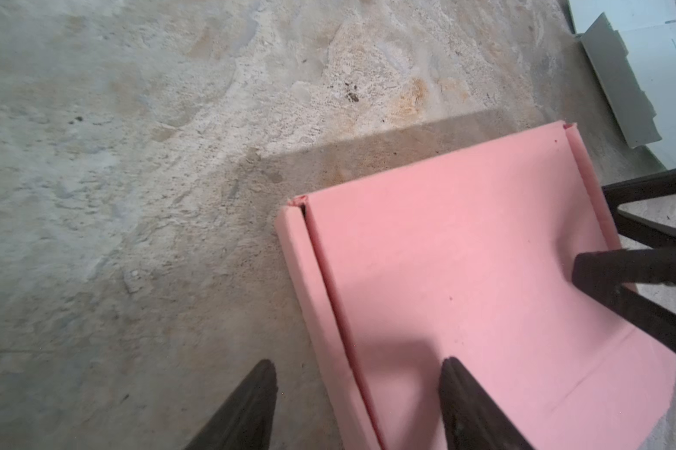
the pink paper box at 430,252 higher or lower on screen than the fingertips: higher
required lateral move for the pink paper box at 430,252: right
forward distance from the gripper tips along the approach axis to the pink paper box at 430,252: 1.0 inches
